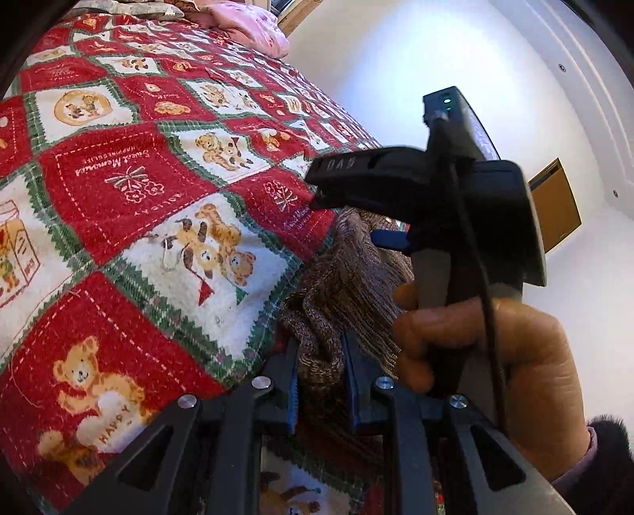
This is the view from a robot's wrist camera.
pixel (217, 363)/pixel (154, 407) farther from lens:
pixel (217, 363)
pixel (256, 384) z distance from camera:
0.076 meters
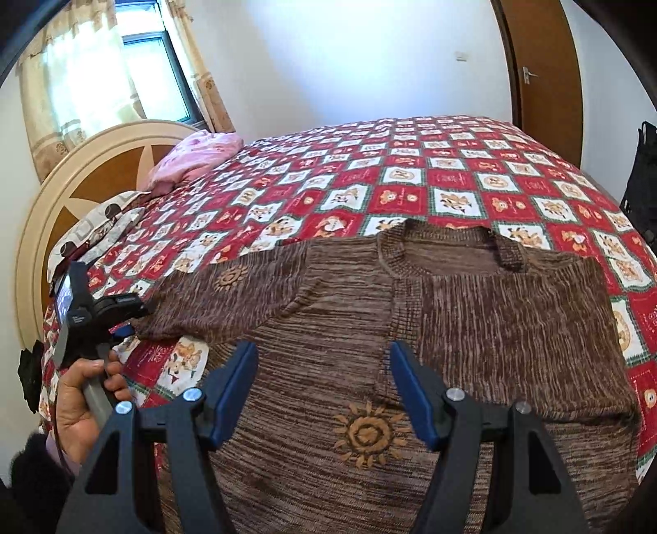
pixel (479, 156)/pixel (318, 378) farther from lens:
pixel (479, 156)
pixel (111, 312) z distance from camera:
0.224 meters
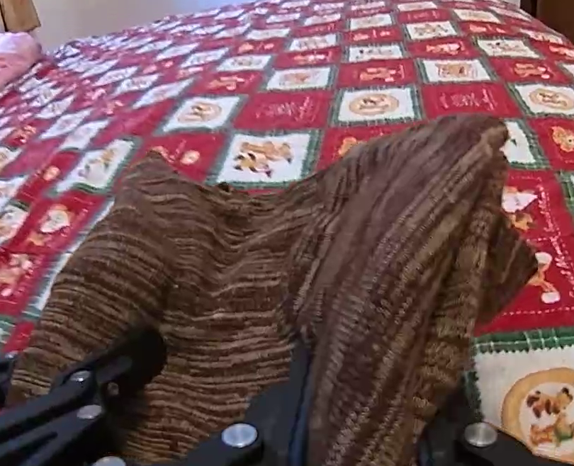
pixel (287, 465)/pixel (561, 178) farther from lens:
pixel (561, 178)
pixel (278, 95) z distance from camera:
0.499 meters
